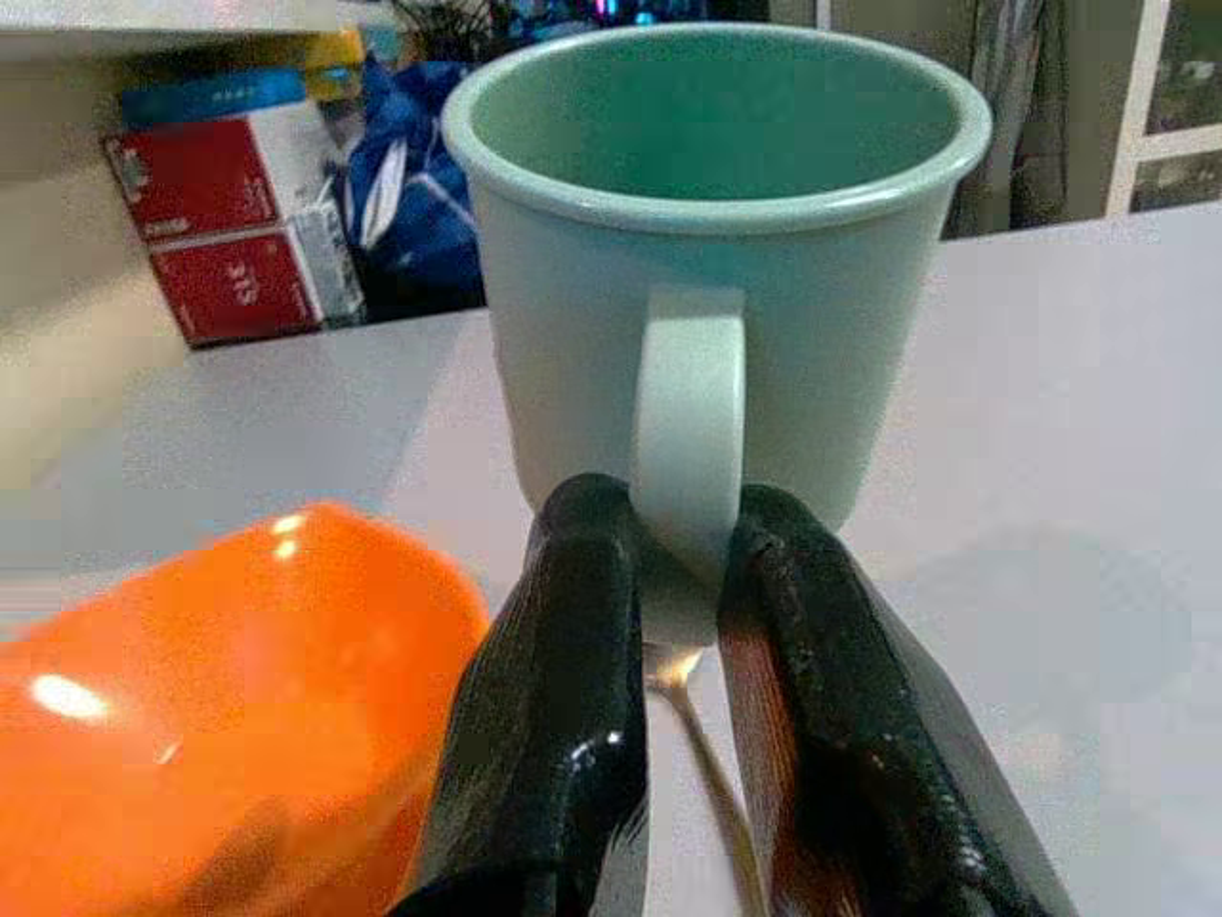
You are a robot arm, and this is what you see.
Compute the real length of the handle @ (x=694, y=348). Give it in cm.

3

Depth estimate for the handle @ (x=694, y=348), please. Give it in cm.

9

